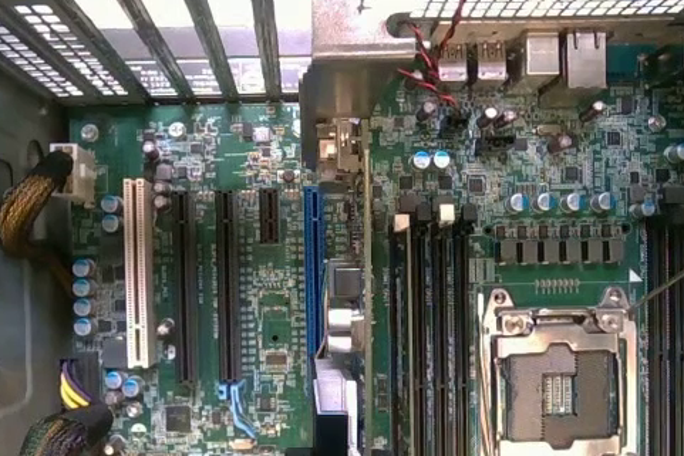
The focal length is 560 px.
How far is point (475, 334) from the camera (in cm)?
26.6
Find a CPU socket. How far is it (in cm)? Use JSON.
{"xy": [559, 365], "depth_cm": 26.5}
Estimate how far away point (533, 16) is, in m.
0.23
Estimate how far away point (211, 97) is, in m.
0.26
